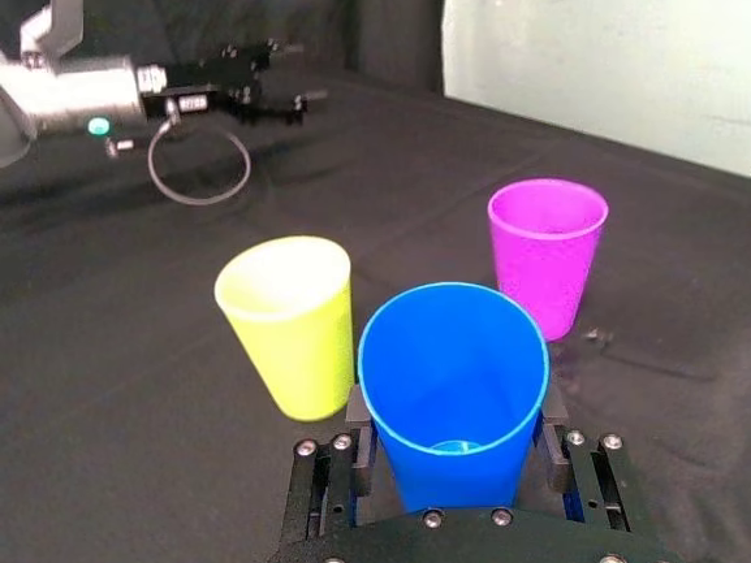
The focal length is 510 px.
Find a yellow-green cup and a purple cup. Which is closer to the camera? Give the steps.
Yellow-green cup: pixel (281, 293), depth ≈ 27.0 cm
Purple cup: pixel (544, 220), depth ≈ 32.1 cm
Comparison: 27.0 < 32.1
Answer: yellow-green cup
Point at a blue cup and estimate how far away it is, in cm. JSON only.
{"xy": [452, 356], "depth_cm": 19.3}
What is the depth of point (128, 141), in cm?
46.0
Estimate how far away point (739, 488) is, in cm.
22.8
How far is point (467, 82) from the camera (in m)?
1.038
